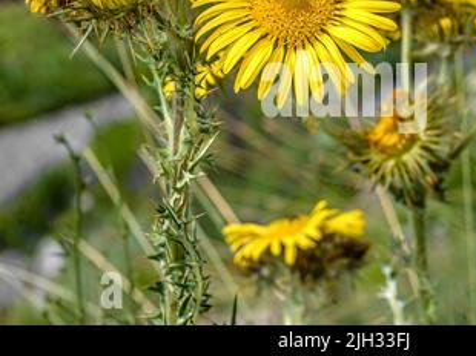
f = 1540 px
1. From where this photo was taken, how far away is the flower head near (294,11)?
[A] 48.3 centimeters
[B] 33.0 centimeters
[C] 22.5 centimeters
A
